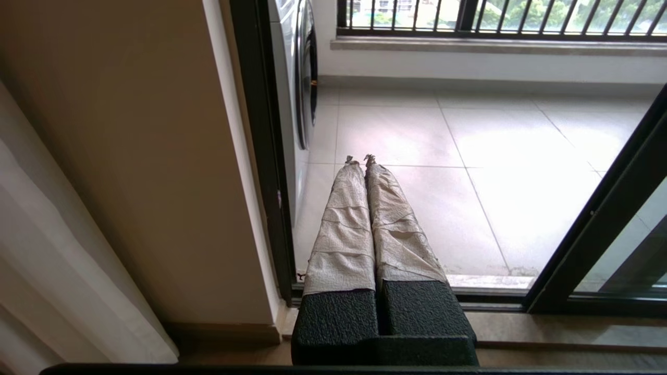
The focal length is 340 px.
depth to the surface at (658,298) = 89.7 cm
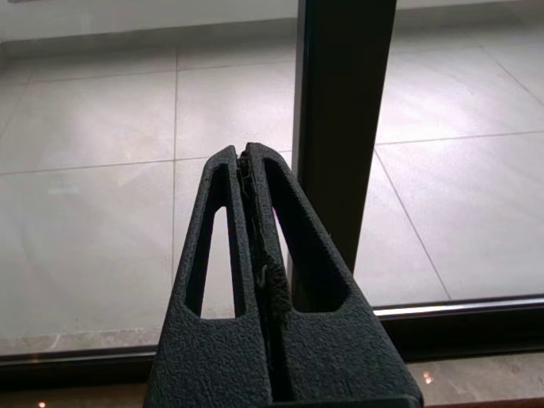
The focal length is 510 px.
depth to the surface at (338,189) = 70.9 cm
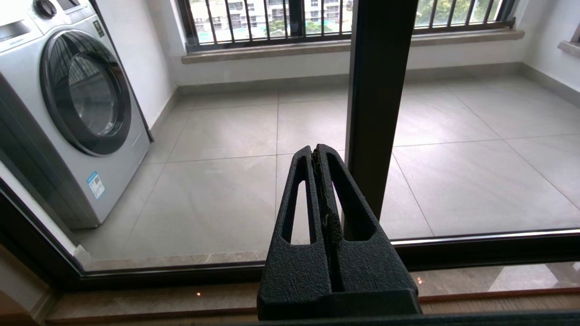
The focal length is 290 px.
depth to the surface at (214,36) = 203.1 cm
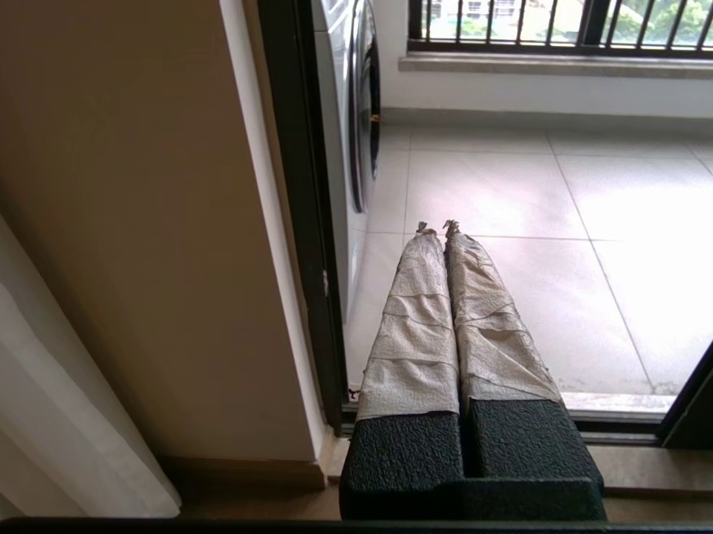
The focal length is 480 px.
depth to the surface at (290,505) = 87.6 cm
